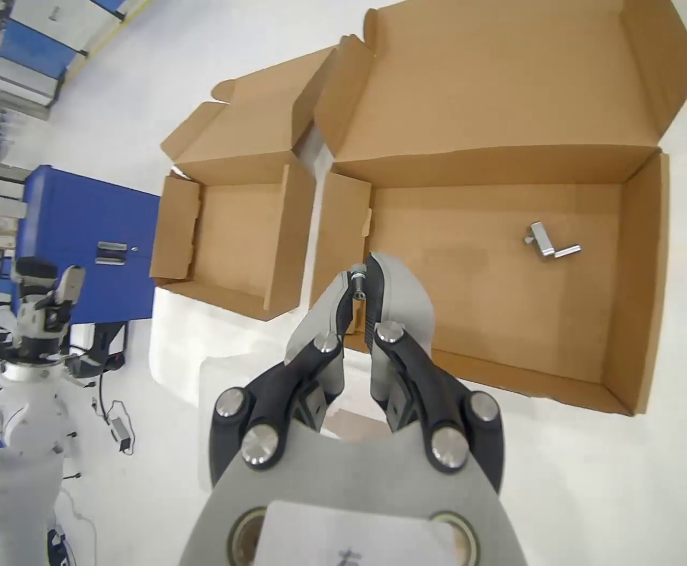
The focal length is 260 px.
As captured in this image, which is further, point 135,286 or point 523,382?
point 135,286

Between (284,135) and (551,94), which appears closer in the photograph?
(551,94)

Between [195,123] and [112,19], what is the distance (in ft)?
16.743

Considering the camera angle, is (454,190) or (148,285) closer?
(454,190)

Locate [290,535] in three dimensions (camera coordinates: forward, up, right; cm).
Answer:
(4.3, -4.8, -1.1)

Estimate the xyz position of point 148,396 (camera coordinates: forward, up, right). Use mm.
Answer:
(1941, -999, -1622)

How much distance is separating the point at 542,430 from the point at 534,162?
0.906 feet

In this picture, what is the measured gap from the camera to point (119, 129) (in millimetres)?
2533

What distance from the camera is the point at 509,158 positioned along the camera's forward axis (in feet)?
0.807

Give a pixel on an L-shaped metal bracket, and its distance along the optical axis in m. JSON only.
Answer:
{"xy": [542, 239], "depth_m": 0.250}

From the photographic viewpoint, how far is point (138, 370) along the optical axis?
2.029 meters

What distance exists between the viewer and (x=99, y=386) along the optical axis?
2.283m

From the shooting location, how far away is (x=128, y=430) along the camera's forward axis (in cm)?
203.8

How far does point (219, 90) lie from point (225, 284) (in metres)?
0.466

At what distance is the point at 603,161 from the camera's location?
21.6 cm

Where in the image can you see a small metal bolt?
[357,281]

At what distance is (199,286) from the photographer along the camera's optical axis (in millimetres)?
485

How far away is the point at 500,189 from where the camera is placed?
29.0 centimetres

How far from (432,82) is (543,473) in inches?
17.71
